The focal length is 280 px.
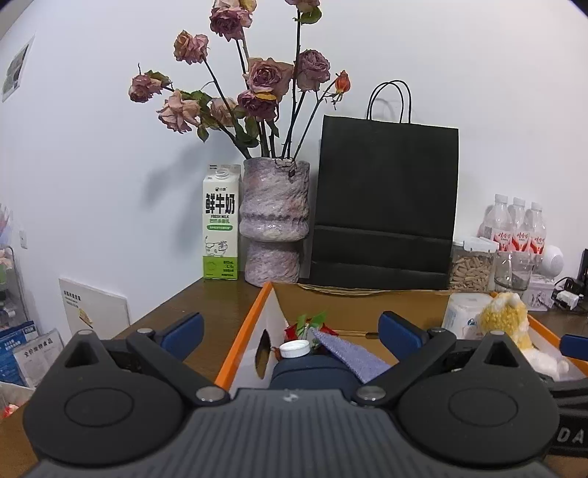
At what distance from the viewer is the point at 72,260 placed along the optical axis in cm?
78.7

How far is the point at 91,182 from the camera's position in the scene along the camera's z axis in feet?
2.307

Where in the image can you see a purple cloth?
(353, 355)

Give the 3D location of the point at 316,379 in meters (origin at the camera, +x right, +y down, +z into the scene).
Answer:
(0.017, 0.094, 0.177)

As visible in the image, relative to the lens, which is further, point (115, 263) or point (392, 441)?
point (115, 263)

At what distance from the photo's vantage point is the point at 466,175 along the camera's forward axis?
0.511 metres

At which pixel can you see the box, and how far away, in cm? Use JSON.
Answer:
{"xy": [243, 346], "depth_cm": 20.4}

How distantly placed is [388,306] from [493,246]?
0.915ft

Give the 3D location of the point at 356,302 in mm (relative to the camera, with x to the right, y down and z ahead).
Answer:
(84, 73, 347)

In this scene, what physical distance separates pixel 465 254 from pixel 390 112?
33.6cm

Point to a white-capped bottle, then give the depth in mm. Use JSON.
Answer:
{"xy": [294, 349], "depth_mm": 251}

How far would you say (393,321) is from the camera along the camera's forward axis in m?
0.123

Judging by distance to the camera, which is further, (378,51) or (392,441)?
(378,51)

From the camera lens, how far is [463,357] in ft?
0.261

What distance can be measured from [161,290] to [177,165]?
0.351 m

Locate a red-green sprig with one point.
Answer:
(307, 325)

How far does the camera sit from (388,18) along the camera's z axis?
0.457 m

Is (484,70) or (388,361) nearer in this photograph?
(388,361)

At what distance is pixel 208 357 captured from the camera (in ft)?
0.961

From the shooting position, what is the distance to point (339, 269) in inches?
19.23

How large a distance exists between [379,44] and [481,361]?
2.182 ft
